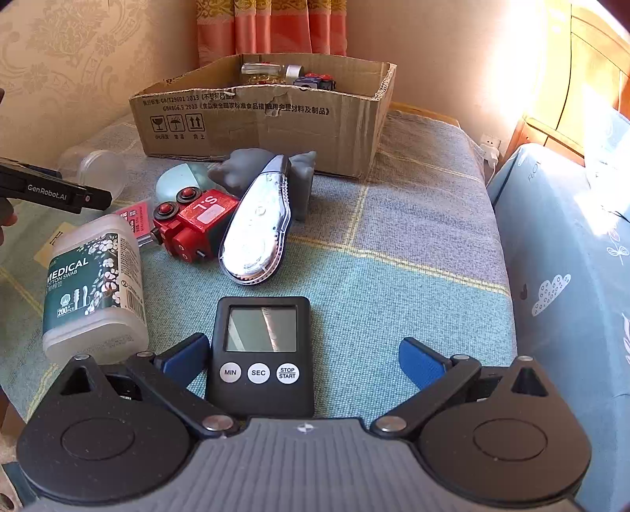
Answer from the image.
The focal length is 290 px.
how far apart the point at 309,410 and the point at 402,236
[centimeters]
14.9 cm
Distance of the point at 488,303 from the lens (centimeters)?
17.3 cm
Where along the depth axis is the point at 309,410, counting from the camera (centimeters)?
11.2 cm
What's the distance to the point at 232,379 from the camera position (centimeters)?
11.9 cm
Depth to the point at 454,341, please. [centimeters]
15.7 cm
